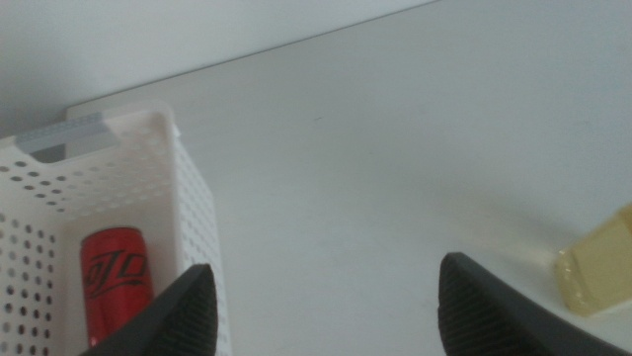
Which way should the wrist camera pan, left or right, to bring the dustbin to the middle of the image? left
Compared with the left side of the image, does the right side show less or more of the dustbin? less
